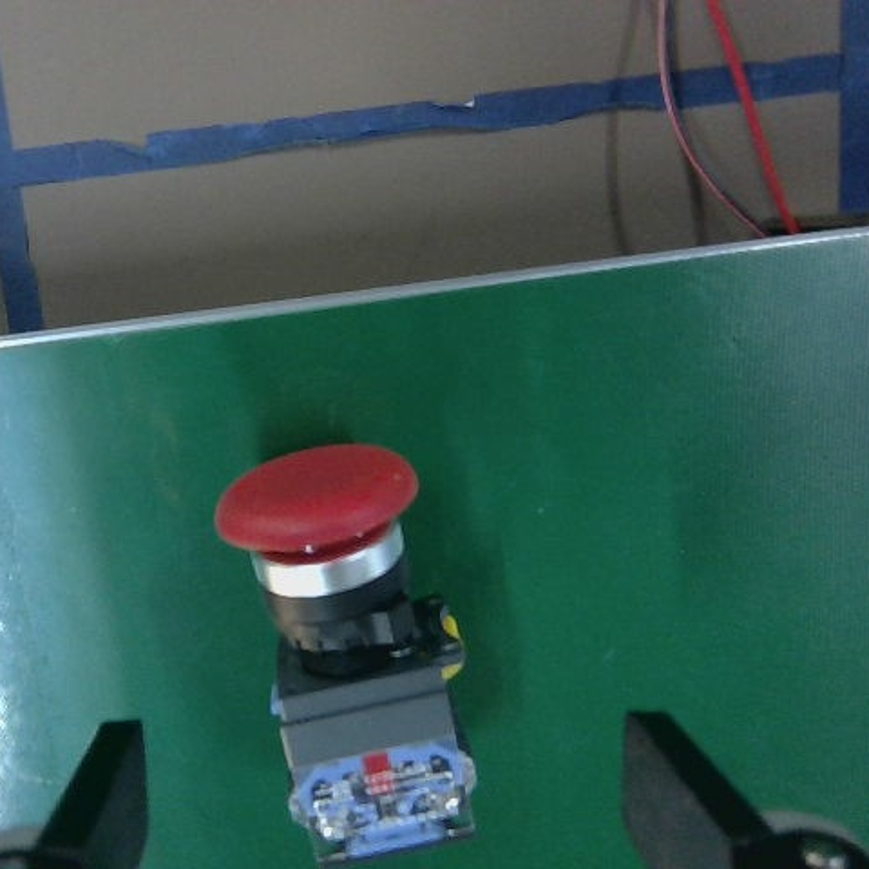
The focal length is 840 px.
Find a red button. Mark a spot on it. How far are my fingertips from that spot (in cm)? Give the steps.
Where the fingertips would meet: pixel (378, 737), depth ≈ 16.0 cm
Red button: pixel (315, 498), depth ≈ 15.7 cm
Forward = object depth − fingertip depth = 15.7 − 16.0 = -0.3 cm
Right of the fingertips ≈ -1.2 cm
Down from the fingertips ≈ -4.6 cm
Total distance = √(forward² + right² + down²) = √((-0.3)² + (-1.2)² + (-4.6)²) = 4.8 cm
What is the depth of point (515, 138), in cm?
23.1
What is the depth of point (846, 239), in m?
0.170
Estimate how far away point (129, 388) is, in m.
0.176
